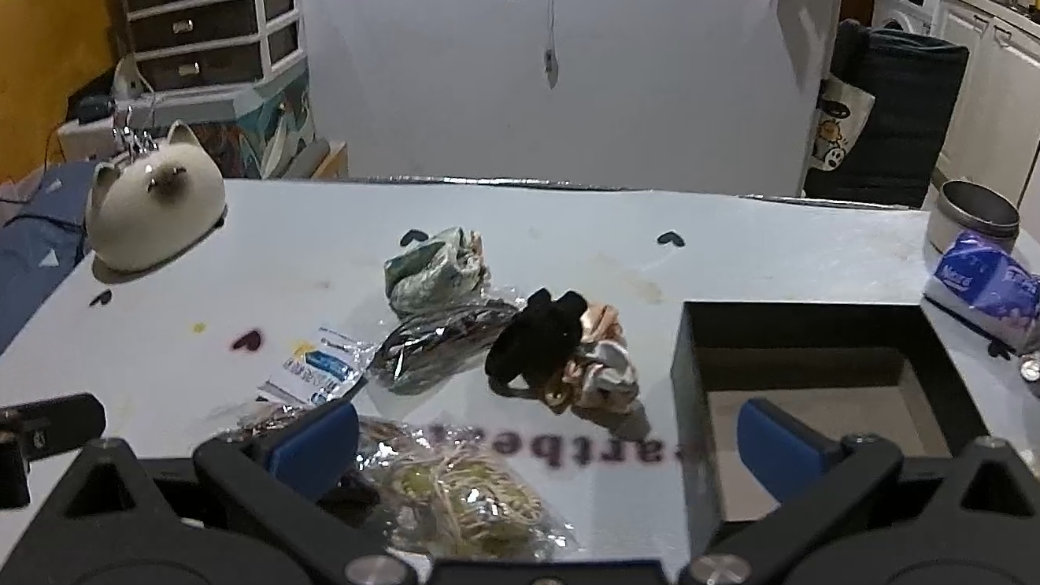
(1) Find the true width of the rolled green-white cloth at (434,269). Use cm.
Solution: roughly 6.3cm
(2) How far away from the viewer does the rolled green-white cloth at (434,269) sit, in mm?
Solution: roughly 468mm
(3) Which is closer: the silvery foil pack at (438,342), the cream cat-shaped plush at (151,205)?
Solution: the silvery foil pack
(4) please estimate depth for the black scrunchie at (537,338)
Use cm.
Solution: roughly 41.0cm
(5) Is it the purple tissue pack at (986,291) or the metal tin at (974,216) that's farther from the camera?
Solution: the metal tin
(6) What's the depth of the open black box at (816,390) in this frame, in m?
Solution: roughly 0.416m
